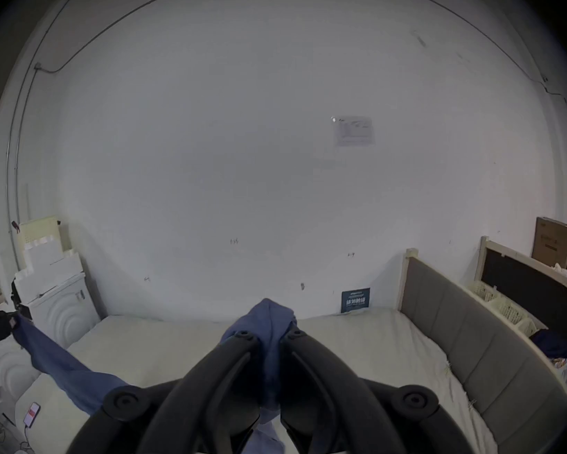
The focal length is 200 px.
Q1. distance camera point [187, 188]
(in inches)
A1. About 37.8 inches from the camera.

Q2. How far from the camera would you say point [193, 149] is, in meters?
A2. Approximately 0.927 meters.

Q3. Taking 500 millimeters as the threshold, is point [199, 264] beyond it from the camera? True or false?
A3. True.

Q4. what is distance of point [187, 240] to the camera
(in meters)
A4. Maybe 1.004 meters.

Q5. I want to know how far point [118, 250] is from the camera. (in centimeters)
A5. It's roughly 101.9 centimeters from the lens.

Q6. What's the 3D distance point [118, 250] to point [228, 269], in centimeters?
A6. I get 81.9 centimeters.

